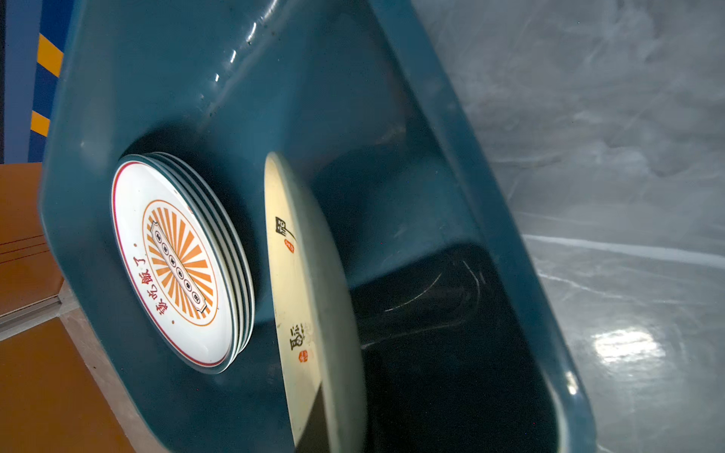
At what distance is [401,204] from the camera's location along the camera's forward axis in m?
0.141

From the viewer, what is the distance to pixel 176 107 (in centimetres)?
18.5

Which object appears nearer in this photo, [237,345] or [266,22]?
[266,22]

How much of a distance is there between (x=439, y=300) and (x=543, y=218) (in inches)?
2.54

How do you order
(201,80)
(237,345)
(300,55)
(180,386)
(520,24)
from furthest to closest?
(180,386), (237,345), (201,80), (300,55), (520,24)

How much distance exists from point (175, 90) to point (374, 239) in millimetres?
164

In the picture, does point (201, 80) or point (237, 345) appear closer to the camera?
point (201, 80)

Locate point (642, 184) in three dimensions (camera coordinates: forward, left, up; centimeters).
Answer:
(10.0, -11.3, 1.3)

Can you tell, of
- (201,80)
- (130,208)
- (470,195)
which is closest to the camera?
(470,195)

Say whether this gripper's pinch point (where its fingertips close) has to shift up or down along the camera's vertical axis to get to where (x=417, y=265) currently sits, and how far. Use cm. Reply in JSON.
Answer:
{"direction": "up", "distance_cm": 2.6}

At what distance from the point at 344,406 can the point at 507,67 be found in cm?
13.3

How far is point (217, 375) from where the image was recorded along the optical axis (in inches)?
10.37

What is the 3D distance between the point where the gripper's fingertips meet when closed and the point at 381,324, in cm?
7.7

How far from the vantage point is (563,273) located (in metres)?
0.119

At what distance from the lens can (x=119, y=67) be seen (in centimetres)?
14.6

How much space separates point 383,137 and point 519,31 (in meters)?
0.068

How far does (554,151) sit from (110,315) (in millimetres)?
374

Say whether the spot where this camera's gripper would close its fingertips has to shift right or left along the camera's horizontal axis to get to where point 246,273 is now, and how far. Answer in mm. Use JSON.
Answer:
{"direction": "left", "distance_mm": 76}

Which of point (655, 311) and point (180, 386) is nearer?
point (655, 311)

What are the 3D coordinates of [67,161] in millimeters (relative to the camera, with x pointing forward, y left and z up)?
(192, 216, 41)

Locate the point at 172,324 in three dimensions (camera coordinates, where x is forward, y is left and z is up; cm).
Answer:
(25.5, 18.1, -9.9)

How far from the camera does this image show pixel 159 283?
25.7 cm

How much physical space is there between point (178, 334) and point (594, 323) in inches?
12.54

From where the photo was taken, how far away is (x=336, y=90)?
140 mm

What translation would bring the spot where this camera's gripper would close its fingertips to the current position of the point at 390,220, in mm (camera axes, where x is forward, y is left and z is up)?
(52, -22, 50)

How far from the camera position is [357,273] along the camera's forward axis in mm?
166

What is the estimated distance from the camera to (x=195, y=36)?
14.7 centimetres
